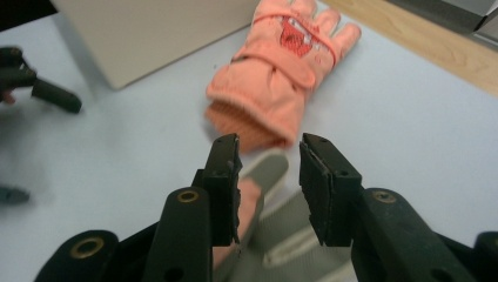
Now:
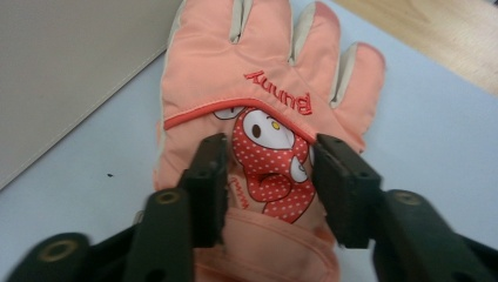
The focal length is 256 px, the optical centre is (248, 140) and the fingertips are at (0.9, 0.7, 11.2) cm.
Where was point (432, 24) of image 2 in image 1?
[404, 34]
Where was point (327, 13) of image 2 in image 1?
[335, 10]
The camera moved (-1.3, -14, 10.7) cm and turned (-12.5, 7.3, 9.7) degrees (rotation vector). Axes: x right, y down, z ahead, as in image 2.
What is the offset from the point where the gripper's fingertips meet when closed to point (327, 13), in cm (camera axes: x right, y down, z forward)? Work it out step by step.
Same point in image 1: (335, 10)
Lens distortion: small
With the camera's turn undone = (335, 10) rotated by (12.5, -7.3, -9.7) degrees = (280, -77)
Parallax in y = -77 - 13 = -90 px
Pixels from centre = -77 - 140 = -217 px
Depth = (focal length · move down - pixels from centre · move ahead) / parallax = (256 · (-14) - (-217) · 10.7) / (-90) = (-3584 - (-2321.9)) / (-90) = -1262.1 / (-90) = 14.0 cm
Right of the camera = (x - centre x) · depth / focal length = (327 - 248) · 14.0 / 256 = 4.3 cm
Down from the camera = (y - centre y) · depth / focal length = (13 - 140) · 14.0 / 256 = -6.9 cm
Offset = (right, down, depth) - fingertips = (4.3, -6.9, 14.0) - (0.9, 0.7, 11.2) = (3.4, -7.6, 2.8) cm
Between the fingers? no
